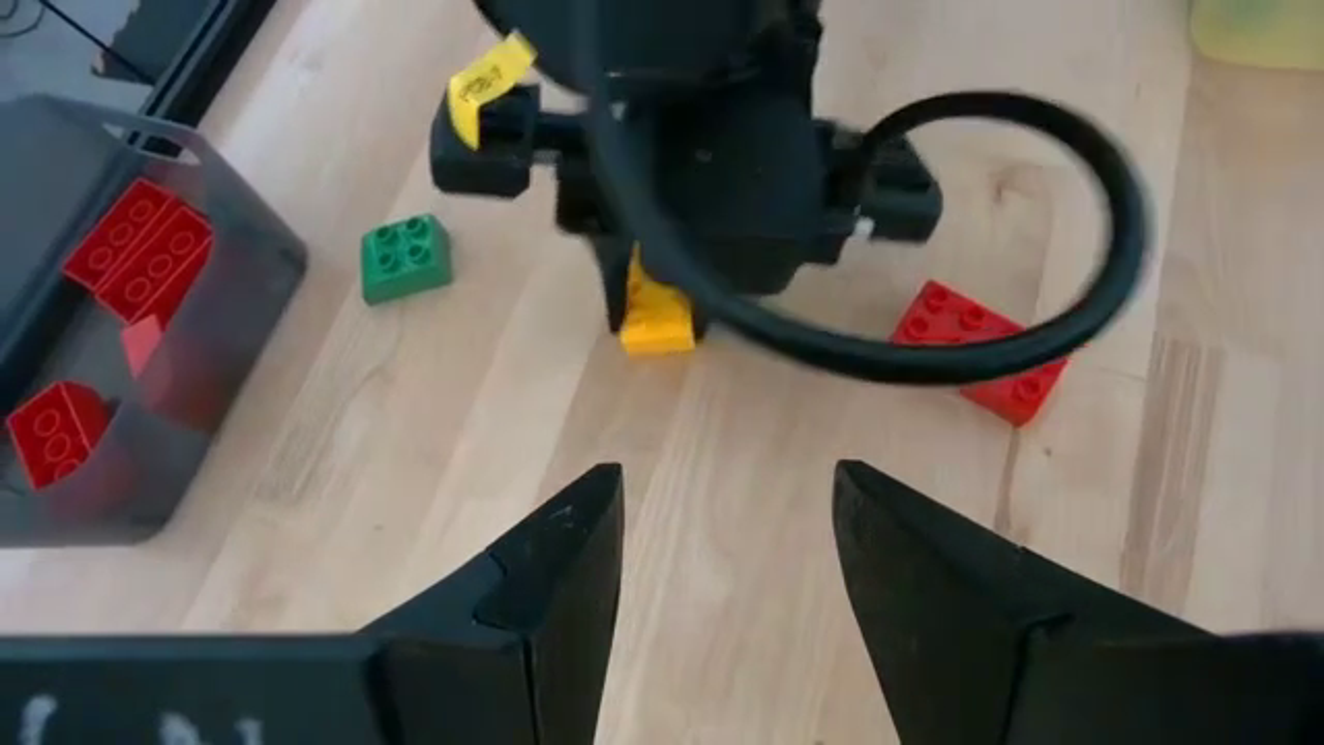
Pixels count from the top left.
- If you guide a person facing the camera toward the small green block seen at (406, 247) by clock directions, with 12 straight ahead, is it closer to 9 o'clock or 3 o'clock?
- 3 o'clock
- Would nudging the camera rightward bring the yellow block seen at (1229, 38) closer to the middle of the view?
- yes
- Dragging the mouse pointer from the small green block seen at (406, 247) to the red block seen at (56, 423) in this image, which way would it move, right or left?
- left
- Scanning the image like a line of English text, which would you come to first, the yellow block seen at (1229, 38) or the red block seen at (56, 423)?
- the red block
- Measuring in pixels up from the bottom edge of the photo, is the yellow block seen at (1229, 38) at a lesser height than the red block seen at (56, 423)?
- no
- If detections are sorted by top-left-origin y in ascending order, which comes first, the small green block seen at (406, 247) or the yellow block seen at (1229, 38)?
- the yellow block
